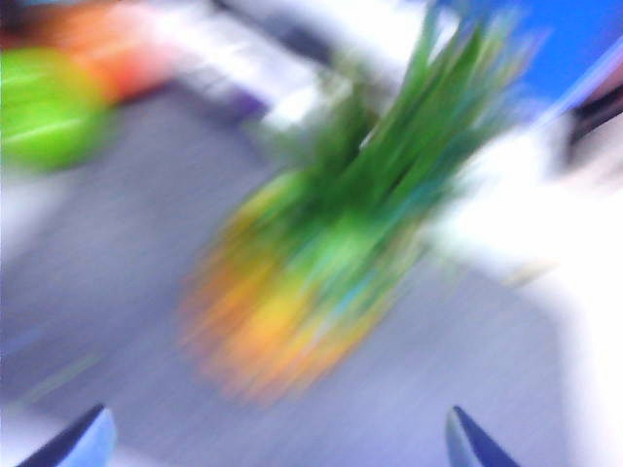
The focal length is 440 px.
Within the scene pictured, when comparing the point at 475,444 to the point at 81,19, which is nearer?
the point at 475,444

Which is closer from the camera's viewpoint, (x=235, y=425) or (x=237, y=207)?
(x=235, y=425)

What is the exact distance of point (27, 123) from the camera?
278 mm

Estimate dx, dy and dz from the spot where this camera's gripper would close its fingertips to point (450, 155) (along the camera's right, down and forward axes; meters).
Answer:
(0.061, -0.069, 0.079)

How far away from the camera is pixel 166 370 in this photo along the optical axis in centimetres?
26.0

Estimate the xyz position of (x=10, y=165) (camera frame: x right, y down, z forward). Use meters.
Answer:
(-0.201, -0.045, 0.289)

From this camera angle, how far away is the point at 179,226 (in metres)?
0.305

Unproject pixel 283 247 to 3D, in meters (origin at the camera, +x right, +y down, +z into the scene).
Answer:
(-0.016, 0.006, 0.202)

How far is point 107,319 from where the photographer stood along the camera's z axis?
26.1 cm

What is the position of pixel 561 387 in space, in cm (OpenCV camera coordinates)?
(18.2, 11.5, 33.4)

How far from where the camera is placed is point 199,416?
0.834 ft

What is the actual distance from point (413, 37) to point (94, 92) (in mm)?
277

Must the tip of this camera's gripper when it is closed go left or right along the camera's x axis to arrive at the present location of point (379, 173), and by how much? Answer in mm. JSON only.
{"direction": "right", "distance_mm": 33}

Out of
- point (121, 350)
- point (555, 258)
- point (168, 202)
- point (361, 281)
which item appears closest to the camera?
point (361, 281)

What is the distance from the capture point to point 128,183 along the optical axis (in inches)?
11.99

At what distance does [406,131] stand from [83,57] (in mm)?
252

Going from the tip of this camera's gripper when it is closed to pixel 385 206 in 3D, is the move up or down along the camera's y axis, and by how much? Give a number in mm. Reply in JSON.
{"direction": "up", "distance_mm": 50}

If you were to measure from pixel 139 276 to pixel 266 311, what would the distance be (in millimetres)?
100

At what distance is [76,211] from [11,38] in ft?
0.398

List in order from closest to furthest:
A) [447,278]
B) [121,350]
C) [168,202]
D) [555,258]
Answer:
[121,350]
[168,202]
[447,278]
[555,258]

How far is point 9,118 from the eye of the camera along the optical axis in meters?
0.274

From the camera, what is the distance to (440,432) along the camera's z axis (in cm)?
28.9

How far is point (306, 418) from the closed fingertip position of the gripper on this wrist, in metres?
0.191

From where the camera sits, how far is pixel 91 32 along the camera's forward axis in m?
0.312

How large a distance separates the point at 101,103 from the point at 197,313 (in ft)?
0.545

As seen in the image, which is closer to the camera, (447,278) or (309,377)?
(309,377)

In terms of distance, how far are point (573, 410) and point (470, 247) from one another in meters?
0.142
